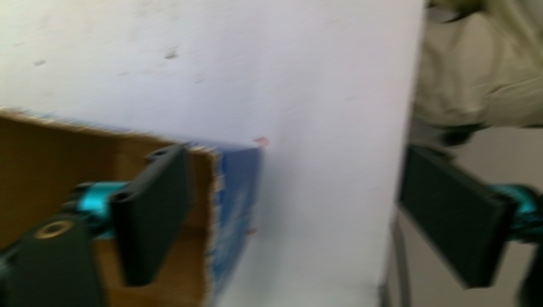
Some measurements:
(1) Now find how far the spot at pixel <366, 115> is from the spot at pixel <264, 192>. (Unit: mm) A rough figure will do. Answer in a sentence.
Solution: The distance of the spot at pixel <264, 192> from the spot at pixel <366, 115> is about 133 mm.
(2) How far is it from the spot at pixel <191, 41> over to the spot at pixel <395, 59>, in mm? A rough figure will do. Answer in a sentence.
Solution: The 3D distance between the spot at pixel <191, 41> and the spot at pixel <395, 59> comes to 215 mm.
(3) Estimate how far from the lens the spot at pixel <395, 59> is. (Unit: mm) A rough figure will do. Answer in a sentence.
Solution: From the lens, the spot at pixel <395, 59> is about 283 mm away.
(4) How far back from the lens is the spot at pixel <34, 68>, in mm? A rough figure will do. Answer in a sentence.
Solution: In this image, the depth of the spot at pixel <34, 68> is roughly 315 mm.
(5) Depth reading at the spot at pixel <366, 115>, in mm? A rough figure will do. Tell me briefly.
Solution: The depth of the spot at pixel <366, 115> is 286 mm.
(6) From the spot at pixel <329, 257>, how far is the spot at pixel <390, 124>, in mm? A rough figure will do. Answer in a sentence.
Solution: A straight line from the spot at pixel <329, 257> to the spot at pixel <390, 124> would be 152 mm long.
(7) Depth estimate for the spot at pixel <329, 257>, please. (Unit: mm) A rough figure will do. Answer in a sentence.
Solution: From the viewpoint of this photo, the spot at pixel <329, 257> is 292 mm away.
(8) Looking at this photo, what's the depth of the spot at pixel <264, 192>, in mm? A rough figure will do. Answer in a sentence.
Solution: Seen from the camera, the spot at pixel <264, 192> lies at a depth of 296 mm.
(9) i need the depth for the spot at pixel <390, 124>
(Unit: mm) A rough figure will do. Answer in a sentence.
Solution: The spot at pixel <390, 124> is at a depth of 284 mm.
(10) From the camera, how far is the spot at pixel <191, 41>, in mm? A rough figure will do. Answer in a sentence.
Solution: From the viewpoint of this photo, the spot at pixel <191, 41> is 299 mm away.
